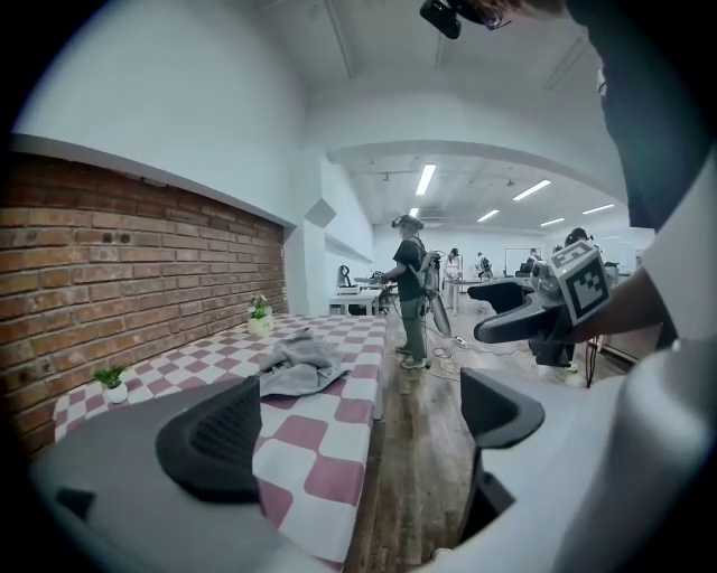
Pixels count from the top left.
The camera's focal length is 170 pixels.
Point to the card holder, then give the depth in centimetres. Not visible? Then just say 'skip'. skip
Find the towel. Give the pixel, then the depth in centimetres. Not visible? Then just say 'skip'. x=298, y=363, 37 cm
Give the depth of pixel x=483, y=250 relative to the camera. ~434 cm
